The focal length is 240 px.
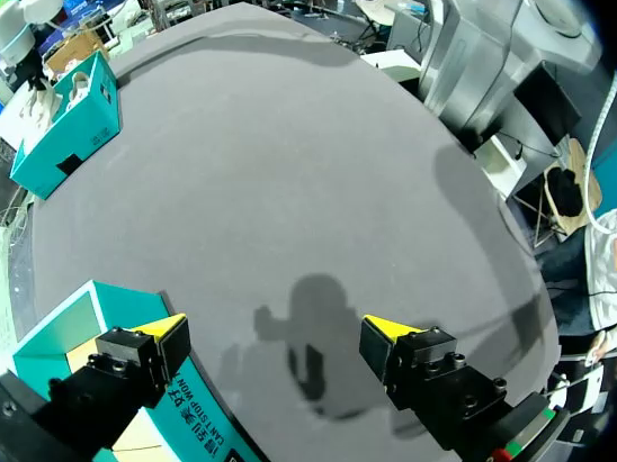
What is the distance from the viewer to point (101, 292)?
161mm

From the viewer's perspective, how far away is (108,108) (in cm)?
34.1

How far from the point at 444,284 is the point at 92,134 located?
737 millimetres

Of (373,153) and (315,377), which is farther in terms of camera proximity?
(373,153)

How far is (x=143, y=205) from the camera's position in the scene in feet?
1.083

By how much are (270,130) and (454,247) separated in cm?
36.4

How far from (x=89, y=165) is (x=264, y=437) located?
0.634 m

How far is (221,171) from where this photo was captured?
1.164 feet

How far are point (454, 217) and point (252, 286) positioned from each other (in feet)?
1.109

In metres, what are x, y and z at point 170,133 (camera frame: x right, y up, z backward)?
(-0.264, 0.194, -0.380)

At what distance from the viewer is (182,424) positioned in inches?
5.96

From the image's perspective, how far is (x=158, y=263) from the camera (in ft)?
0.988

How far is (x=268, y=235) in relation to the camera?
324mm

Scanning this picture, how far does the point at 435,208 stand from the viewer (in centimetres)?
35.2

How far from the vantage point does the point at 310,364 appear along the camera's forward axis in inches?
10.71

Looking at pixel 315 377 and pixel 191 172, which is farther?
pixel 191 172

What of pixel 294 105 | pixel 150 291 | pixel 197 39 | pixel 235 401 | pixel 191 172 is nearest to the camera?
pixel 235 401

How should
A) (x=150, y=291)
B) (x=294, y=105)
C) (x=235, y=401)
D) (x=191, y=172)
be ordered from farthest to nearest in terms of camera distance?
(x=294, y=105), (x=191, y=172), (x=150, y=291), (x=235, y=401)

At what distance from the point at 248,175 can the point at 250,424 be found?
36.9 centimetres

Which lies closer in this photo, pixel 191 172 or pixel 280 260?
pixel 280 260

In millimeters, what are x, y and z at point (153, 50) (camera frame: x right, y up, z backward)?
(-521, 650, -517)

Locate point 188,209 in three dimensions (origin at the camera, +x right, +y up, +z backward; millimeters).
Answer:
(-182, 33, -331)

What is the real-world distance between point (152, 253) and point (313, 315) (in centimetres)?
25.5
